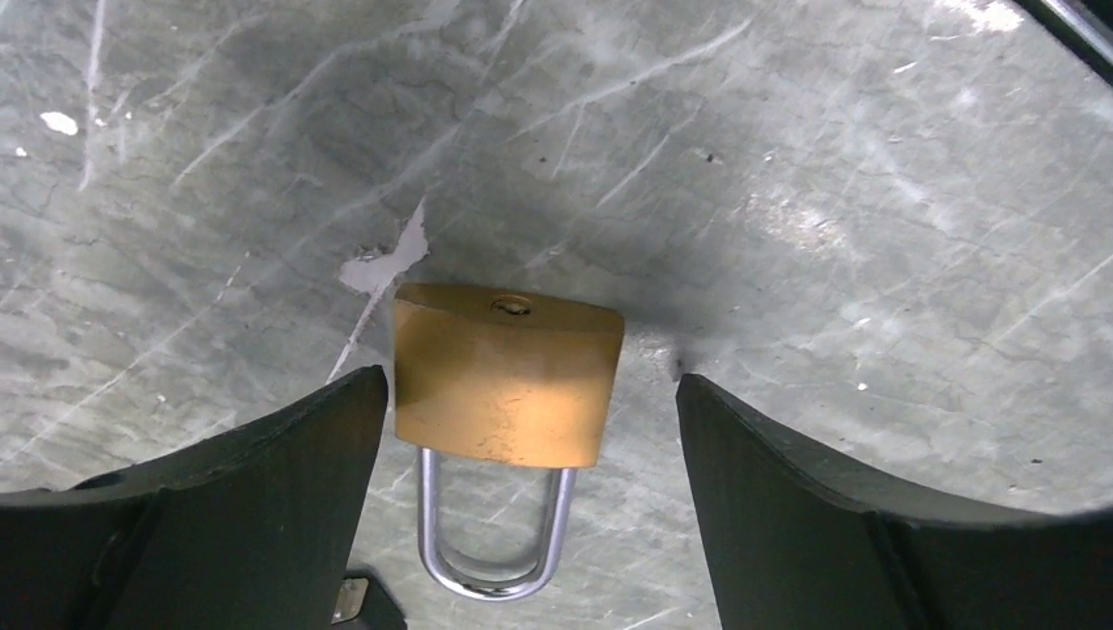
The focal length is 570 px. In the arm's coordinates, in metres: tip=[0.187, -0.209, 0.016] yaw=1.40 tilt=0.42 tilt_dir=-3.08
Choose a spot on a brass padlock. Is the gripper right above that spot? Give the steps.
Brass padlock: at (505, 381)
Where the gripper would land: (532, 384)
Offset right in the image ≈ -0.004 m
Offset up in the image ≈ 0.011 m
Image right, in the arm's axes = (cos(yaw), sin(yaw)) = (cos(1.40), sin(1.40)) = (0.170, 0.985)
Image up, in the arm's axes = (-sin(yaw), cos(yaw)) = (-0.985, 0.170)
Move = offset right × image right + offset up × image up = -0.004 × (0.170, 0.985) + 0.011 × (-0.985, 0.170) = (-0.012, -0.002) m
Target = tip + move = (0.187, -0.209) + (-0.012, -0.002) = (0.175, -0.211) m
Length of the move = √((-0.012)² + (-0.002)²) = 0.012 m
Lined up (within 0.02 m)? 0.012 < 0.02, so yes
